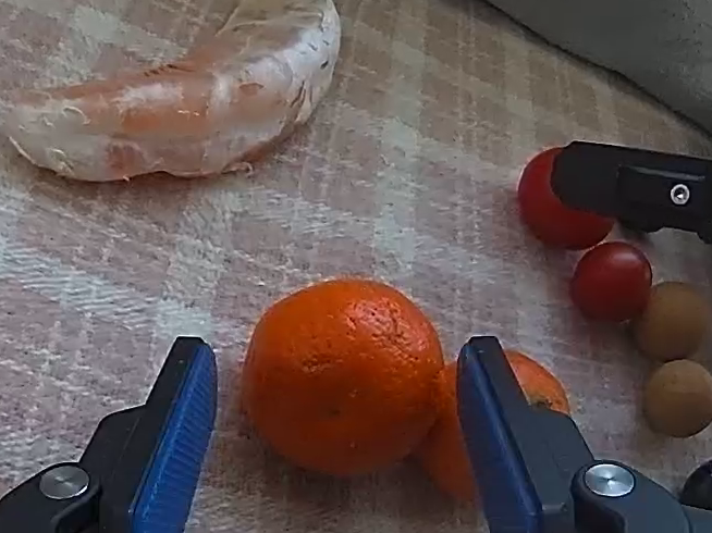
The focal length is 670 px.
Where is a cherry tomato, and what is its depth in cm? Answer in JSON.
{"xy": [559, 226], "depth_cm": 19.8}
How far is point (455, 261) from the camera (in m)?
0.19
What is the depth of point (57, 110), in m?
0.14
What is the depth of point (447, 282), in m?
0.18
